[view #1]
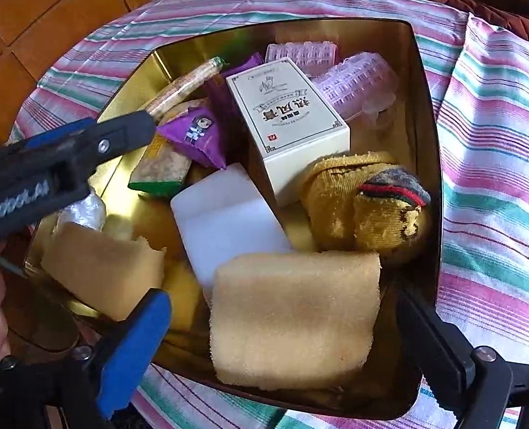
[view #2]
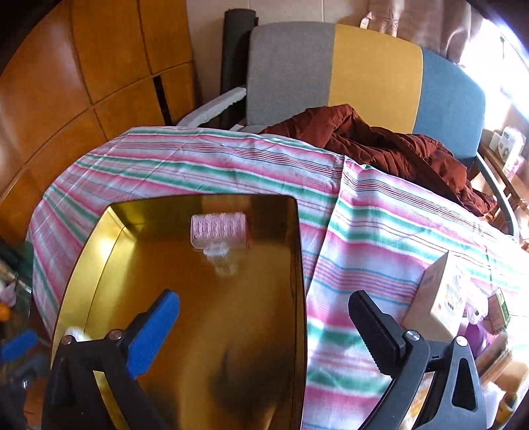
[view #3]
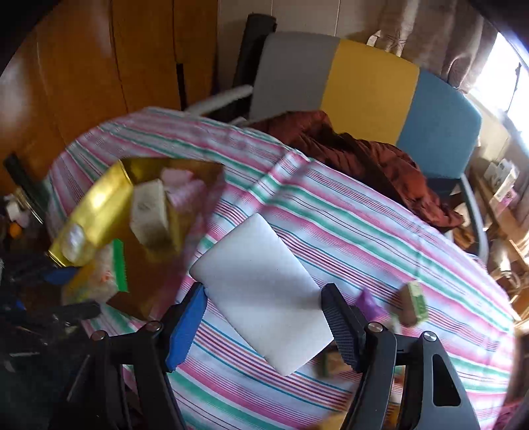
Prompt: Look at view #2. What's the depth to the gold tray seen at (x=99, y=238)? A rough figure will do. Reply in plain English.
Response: It's 0.22 m away.

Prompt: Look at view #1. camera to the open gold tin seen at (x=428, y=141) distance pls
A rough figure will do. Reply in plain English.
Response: Maybe 0.14 m.

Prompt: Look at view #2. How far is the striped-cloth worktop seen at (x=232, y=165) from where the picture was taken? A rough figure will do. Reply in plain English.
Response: Around 0.34 m.

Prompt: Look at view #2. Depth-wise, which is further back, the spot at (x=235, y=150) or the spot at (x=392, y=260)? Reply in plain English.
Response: That's the spot at (x=235, y=150).

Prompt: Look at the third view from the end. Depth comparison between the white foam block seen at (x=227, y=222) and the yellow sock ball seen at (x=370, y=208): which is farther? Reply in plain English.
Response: The white foam block is further.

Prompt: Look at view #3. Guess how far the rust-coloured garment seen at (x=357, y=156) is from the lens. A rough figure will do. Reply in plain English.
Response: I'd say 0.48 m.

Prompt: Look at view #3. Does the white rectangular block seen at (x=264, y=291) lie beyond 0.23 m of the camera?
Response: no

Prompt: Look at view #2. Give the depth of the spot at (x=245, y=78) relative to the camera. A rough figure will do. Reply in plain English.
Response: Looks like 0.80 m.

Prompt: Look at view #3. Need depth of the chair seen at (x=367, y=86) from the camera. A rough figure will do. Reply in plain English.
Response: I'd say 0.61 m.

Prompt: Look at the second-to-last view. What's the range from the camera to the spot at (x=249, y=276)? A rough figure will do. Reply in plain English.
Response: The depth is 0.22 m.

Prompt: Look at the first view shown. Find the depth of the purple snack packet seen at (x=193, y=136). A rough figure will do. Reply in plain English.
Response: The purple snack packet seen at (x=193, y=136) sits about 0.19 m away.

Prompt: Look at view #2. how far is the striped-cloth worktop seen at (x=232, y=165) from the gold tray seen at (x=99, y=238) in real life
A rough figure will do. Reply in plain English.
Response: My estimate is 0.25 m.

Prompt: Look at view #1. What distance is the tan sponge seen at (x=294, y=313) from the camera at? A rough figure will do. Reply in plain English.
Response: About 0.11 m from the camera.

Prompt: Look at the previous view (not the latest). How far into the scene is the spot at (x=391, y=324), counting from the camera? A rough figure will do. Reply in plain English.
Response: Roughly 0.07 m from the viewpoint.

